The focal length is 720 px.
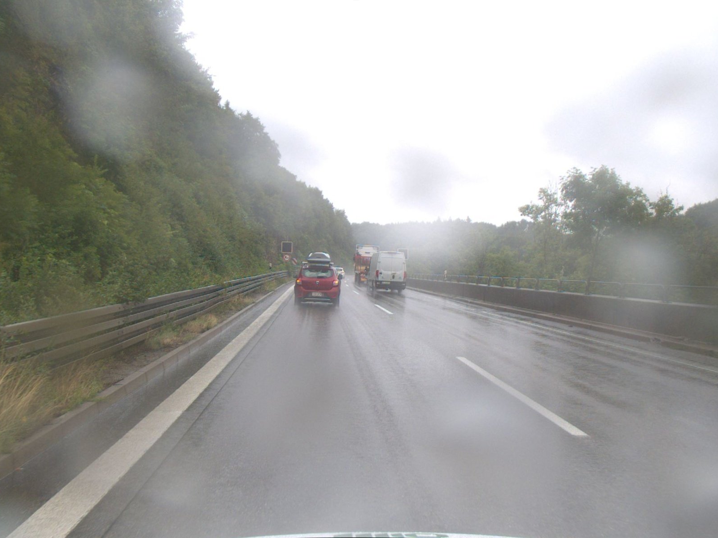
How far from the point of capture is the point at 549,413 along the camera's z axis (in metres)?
7.84

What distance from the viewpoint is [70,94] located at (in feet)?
76.5

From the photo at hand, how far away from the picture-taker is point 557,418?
760 cm

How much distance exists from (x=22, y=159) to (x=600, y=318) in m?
15.5

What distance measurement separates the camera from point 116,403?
7605mm

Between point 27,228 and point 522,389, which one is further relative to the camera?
point 27,228

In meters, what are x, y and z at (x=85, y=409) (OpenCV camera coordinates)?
(-2.67, 1.30, 7.04)

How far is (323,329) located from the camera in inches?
1031

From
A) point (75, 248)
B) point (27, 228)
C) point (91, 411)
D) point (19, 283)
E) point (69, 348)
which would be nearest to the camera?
point (91, 411)

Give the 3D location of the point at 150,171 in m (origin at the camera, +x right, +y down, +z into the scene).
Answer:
(-8.00, -3.56, 27.70)

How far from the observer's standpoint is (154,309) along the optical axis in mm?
12068

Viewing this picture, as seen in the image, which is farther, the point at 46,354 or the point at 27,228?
the point at 27,228

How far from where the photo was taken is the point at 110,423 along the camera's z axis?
7.14m

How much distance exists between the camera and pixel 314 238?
74.8m

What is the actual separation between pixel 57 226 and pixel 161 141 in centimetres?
2700

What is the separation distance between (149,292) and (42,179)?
199 inches

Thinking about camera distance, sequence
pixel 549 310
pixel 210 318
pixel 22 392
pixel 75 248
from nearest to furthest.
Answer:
pixel 22 392 → pixel 75 248 → pixel 210 318 → pixel 549 310

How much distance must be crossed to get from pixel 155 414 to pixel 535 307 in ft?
69.0

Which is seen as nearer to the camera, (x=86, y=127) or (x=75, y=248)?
(x=75, y=248)

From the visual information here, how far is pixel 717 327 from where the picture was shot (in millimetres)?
14848

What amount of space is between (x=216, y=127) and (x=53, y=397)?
194 ft

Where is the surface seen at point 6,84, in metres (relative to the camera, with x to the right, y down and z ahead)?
(-9.31, -4.63, 19.02)

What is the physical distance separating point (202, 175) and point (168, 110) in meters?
8.46
